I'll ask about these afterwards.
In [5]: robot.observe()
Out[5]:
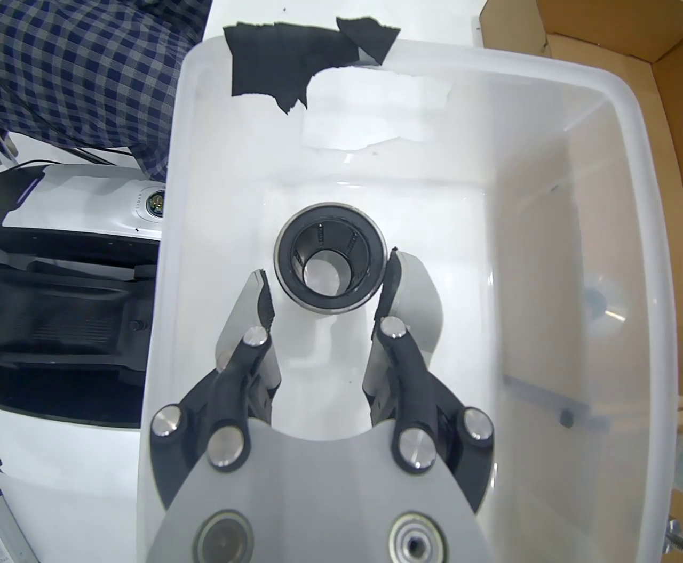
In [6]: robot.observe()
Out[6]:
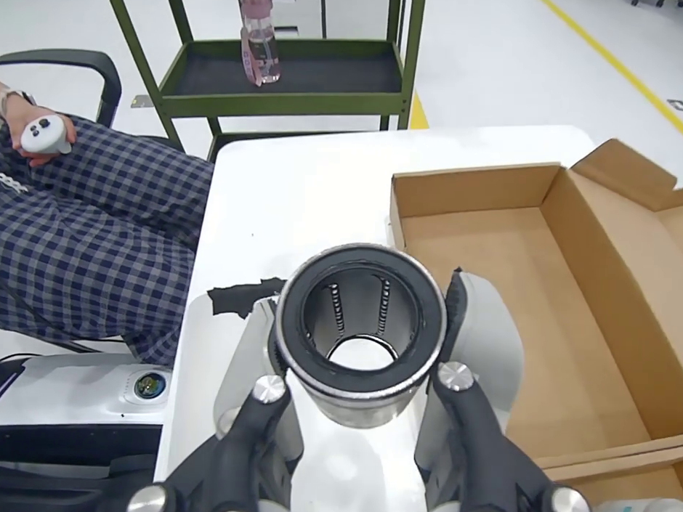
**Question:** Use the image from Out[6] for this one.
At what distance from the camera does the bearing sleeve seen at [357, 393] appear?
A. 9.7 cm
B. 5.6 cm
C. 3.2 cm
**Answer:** A

